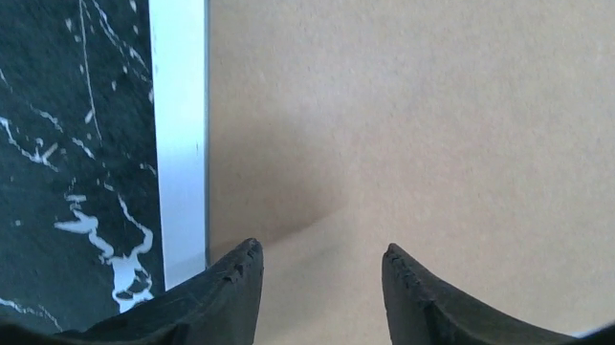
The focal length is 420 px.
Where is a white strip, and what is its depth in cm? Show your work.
Pixel: (178, 19)
Opposite edges: (155, 127), (205, 124)
Span in the image = √((205 − 155)² + (127 − 124)²) = 50 px
Actual span ≈ 1.6 cm
Distance = focal length × actual span / span in the image = 420 × 1.6 / 50 = 13.4 cm
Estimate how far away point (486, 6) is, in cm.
15.8
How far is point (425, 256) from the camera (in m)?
0.20
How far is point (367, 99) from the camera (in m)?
0.16
